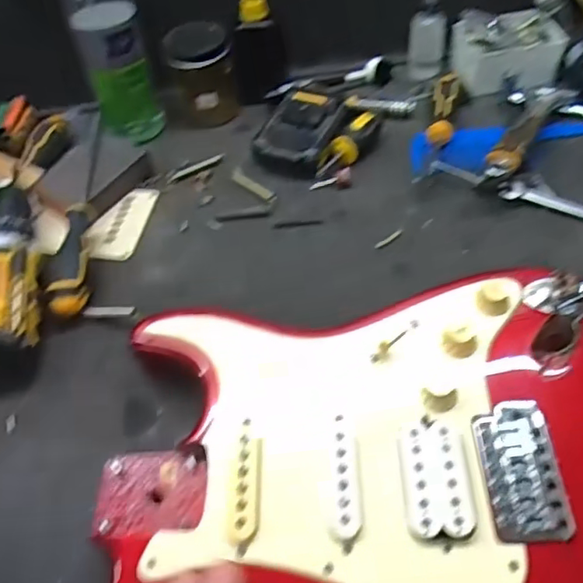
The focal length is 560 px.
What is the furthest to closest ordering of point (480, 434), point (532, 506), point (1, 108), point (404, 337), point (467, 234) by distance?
point (1, 108), point (467, 234), point (404, 337), point (480, 434), point (532, 506)

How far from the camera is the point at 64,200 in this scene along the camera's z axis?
58.8 cm

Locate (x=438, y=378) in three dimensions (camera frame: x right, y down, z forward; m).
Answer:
(0.098, 0.058, 0.377)

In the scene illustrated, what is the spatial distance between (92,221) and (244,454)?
0.290 metres

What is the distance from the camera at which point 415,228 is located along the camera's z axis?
52.1 cm

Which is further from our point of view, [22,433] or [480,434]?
[22,433]

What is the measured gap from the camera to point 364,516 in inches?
12.73

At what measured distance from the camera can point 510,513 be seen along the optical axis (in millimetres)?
320

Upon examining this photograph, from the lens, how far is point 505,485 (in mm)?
329

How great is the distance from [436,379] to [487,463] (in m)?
0.062

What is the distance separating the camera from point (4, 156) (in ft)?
1.920

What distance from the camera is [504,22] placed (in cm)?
63.5

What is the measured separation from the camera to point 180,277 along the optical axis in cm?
50.5

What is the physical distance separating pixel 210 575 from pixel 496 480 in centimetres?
17.3

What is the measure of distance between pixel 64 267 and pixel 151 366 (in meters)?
0.132

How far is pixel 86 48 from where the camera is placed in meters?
0.566

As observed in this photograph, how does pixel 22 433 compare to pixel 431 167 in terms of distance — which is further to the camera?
pixel 431 167

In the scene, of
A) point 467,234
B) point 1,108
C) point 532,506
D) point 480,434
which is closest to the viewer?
point 532,506

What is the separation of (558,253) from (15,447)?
0.463 metres

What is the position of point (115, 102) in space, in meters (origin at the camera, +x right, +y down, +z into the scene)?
(-0.190, -0.203, 0.607)

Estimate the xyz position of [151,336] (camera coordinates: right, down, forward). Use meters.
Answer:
(-0.103, 0.034, 0.417)

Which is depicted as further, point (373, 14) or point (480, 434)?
point (373, 14)

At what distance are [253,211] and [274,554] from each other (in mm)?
325
